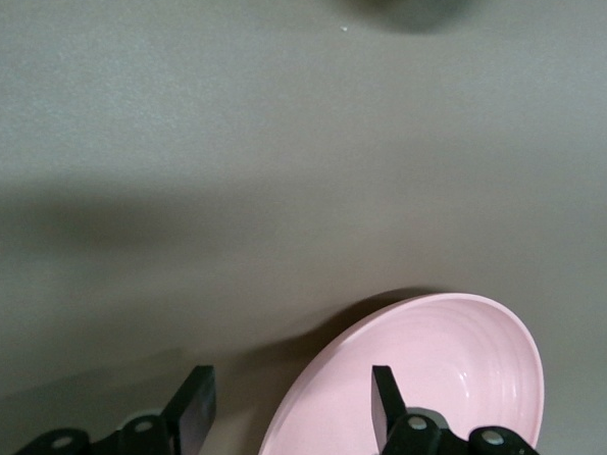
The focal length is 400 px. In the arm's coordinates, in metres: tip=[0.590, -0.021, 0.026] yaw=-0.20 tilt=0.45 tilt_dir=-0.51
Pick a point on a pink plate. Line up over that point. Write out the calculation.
Pink plate: pixel (462, 357)
Where the gripper would land: (266, 346)
Gap right in the picture ≈ 0.122 m
Gap up in the picture ≈ -0.034 m
Picture right, in the arm's axes = (cos(yaw), sin(yaw)) = (cos(-0.20), sin(-0.20)) = (0.980, -0.199)
Picture up, in the arm's axes = (-sin(yaw), cos(yaw)) = (0.199, 0.980)
Move = gap right × picture right + gap up × picture up = 0.122 × (0.980, -0.199) + (-0.034) × (0.199, 0.980) = (0.113, -0.058) m
New position = tip + move = (0.590, -0.021) + (0.113, -0.058) = (0.703, -0.079) m
Distance to move = √(0.113² + (-0.058)²) = 0.127 m
Lined up already (within 0.02 m)? 0.127 ≥ 0.02, so no
